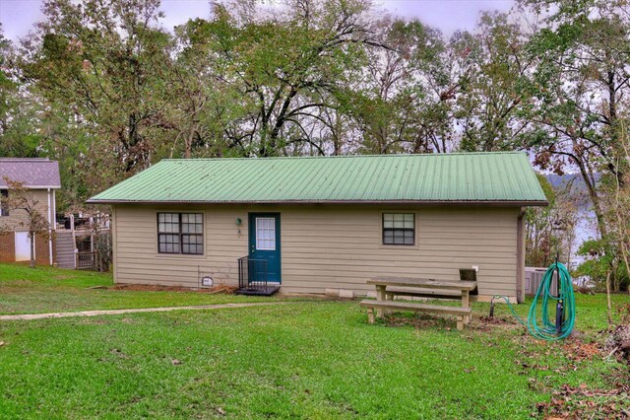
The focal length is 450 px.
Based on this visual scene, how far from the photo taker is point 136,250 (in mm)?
13438

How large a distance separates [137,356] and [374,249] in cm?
709

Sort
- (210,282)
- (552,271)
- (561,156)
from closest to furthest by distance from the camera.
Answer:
(552,271)
(210,282)
(561,156)

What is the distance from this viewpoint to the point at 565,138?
1844 cm

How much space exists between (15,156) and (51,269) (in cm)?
1863

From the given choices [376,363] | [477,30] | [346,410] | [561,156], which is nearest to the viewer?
[346,410]

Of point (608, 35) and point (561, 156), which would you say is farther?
point (561, 156)

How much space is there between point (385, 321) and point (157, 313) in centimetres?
436

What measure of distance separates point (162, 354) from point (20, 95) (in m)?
34.9

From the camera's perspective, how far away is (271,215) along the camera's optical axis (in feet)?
40.6

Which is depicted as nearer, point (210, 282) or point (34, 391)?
point (34, 391)

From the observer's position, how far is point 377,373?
5.16 m

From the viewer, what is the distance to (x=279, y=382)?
488cm

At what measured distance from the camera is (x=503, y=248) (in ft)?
35.3

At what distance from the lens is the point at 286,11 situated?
72.1 feet

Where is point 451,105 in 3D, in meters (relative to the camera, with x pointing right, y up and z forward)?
(6.99, 5.37, 23.02)

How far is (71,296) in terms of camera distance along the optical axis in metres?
11.2

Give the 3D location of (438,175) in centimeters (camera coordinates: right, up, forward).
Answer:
(330, 93, 1198)

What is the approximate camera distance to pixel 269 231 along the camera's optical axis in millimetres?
12438

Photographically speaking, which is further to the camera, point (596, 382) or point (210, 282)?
point (210, 282)

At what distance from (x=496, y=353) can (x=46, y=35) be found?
778 inches

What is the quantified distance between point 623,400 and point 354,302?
7011 mm

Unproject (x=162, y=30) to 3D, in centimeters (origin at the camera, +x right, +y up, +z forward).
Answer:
(-709, 838, 2094)
